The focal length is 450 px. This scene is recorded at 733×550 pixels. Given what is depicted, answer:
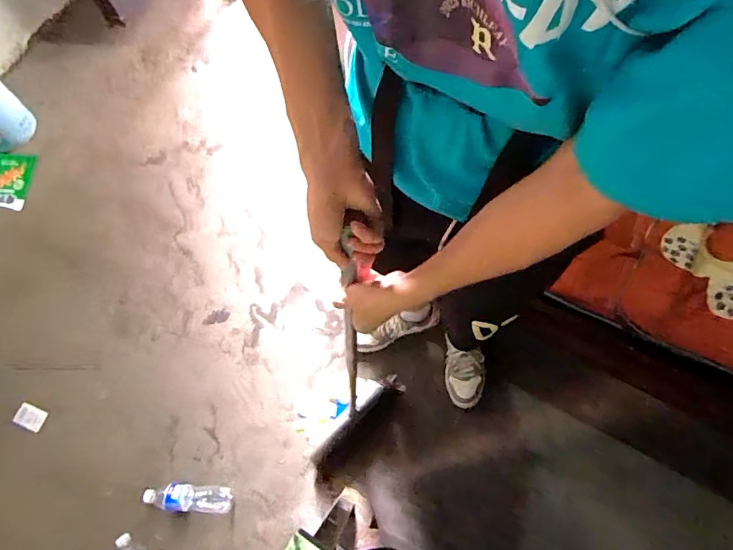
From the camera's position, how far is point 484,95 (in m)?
0.321

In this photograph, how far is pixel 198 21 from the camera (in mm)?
1569

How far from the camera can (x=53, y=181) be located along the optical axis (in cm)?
142.5

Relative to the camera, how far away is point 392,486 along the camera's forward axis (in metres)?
1.141

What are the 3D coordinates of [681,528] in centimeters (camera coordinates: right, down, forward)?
(76.2, 61.3, 108.6)

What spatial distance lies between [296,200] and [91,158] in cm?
68.5

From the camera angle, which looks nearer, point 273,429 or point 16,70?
point 273,429

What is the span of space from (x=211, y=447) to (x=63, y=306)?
2.015 feet

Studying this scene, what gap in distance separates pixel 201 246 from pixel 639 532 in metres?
1.407

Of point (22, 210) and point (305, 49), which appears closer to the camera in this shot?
point (305, 49)

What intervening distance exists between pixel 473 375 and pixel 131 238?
42.51 inches

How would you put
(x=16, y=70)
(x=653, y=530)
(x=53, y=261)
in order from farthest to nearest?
(x=16, y=70) → (x=53, y=261) → (x=653, y=530)

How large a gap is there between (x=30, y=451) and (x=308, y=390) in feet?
2.392

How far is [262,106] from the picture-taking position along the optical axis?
148.3 centimetres

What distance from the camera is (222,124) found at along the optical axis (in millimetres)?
1491

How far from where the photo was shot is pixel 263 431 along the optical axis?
3.915ft

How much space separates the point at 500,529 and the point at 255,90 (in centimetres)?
148.1

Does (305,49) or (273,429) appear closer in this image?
(305,49)

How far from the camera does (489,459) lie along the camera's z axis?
3.821 ft

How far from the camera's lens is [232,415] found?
1.207 meters

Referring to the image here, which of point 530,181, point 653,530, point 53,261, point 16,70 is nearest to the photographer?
point 530,181

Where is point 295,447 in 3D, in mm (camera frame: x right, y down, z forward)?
(-185, 450, 1171)

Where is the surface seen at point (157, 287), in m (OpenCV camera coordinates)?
(-0.618, 0.037, 1.331)
